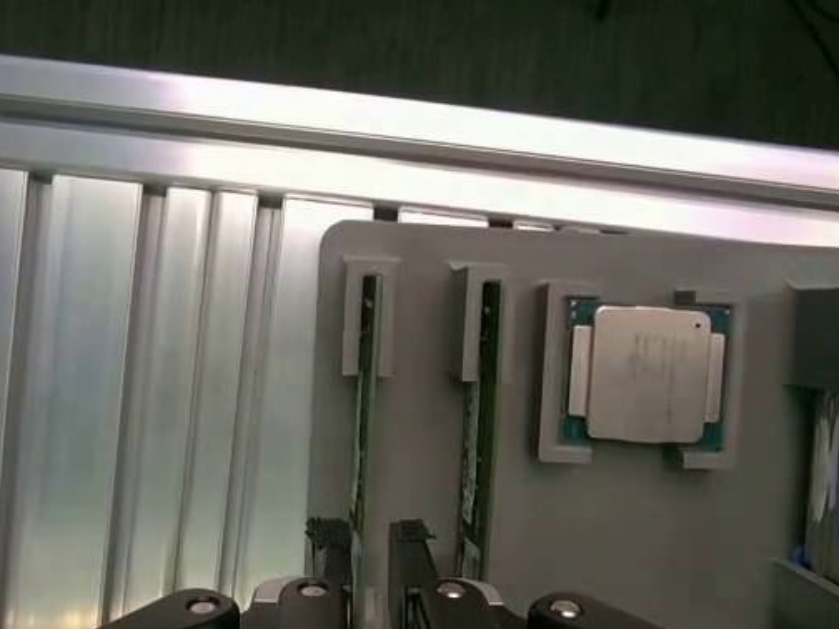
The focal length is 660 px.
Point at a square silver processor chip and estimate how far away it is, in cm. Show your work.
Position in the image: (648, 351)
Endpoints: (644, 441), (653, 308)
Span in pixels = √((653 − 644)² + (441 − 308)²) = 133 px
True span ≈ 4.2 cm
Distance = focal length × true span / span in pixels = 660 × 4.2 / 133 = 20.8 cm
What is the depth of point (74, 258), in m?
0.224
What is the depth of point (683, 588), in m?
0.222
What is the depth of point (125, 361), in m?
0.225
